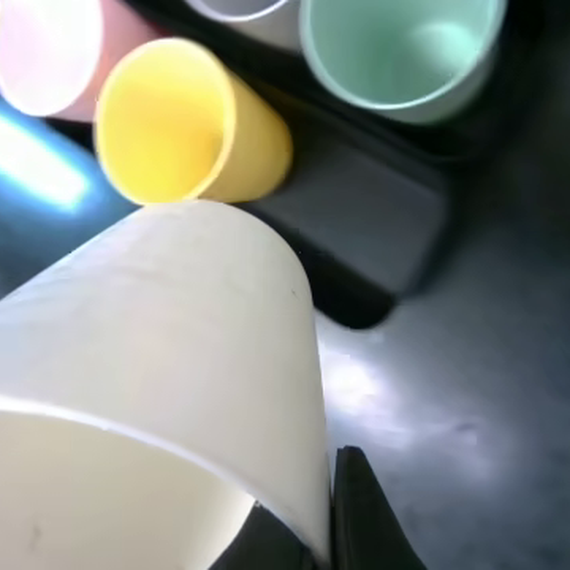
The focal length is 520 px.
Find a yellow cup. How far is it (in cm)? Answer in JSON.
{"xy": [190, 129], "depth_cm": 27.1}
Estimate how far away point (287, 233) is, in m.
0.31
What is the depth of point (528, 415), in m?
0.27
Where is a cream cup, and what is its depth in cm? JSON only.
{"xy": [119, 414], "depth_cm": 5.9}
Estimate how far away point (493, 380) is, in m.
0.28
